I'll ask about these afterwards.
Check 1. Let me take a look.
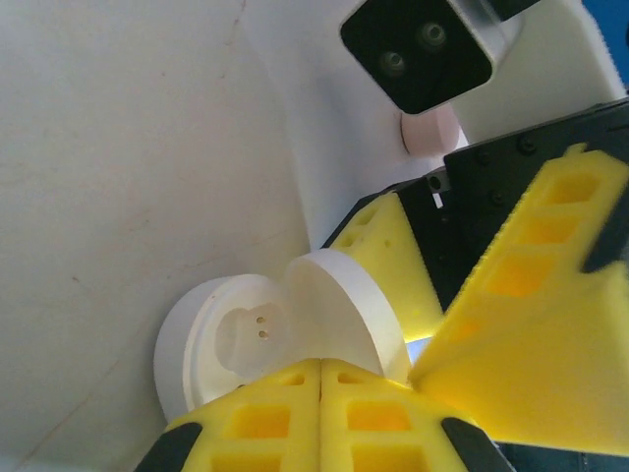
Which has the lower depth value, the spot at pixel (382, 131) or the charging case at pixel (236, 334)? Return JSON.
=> {"result": "charging case at pixel (236, 334)"}
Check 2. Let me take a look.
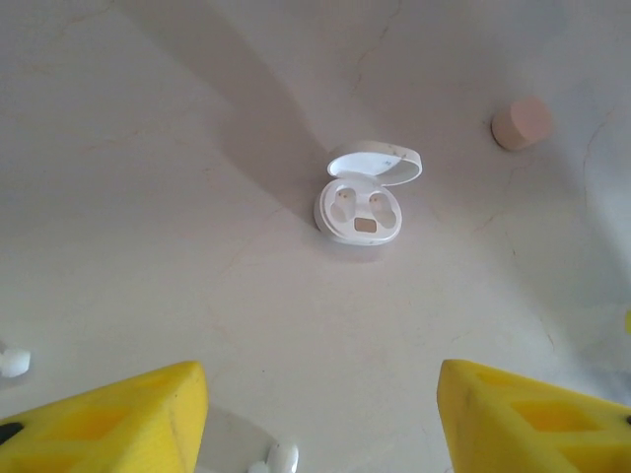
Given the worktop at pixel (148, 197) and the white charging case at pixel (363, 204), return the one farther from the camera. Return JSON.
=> {"result": "white charging case"}
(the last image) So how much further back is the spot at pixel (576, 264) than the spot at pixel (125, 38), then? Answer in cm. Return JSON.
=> {"result_cm": 12.8}
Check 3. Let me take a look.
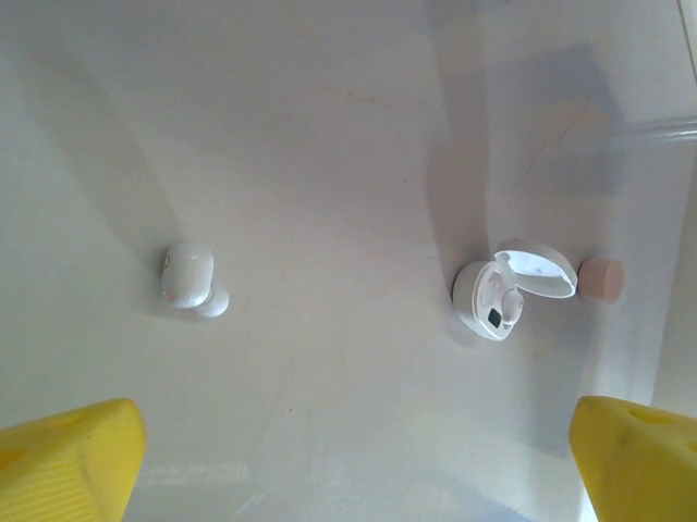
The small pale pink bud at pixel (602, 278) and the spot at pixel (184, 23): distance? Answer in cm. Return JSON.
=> {"result_cm": 37.4}
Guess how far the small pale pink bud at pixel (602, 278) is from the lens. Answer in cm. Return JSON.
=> {"result_cm": 37.3}
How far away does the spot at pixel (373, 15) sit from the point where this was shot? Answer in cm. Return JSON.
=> {"result_cm": 18.8}
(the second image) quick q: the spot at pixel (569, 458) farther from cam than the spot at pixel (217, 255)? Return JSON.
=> {"result": false}
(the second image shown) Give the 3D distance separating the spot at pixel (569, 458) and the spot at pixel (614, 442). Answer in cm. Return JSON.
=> {"result_cm": 0.7}
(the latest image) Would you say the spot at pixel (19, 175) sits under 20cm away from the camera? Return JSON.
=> {"result": true}
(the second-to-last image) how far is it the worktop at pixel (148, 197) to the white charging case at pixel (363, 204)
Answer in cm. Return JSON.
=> {"result_cm": 12.5}
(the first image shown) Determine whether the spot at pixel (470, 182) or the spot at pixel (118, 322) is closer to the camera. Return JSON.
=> {"result": "spot at pixel (118, 322)"}
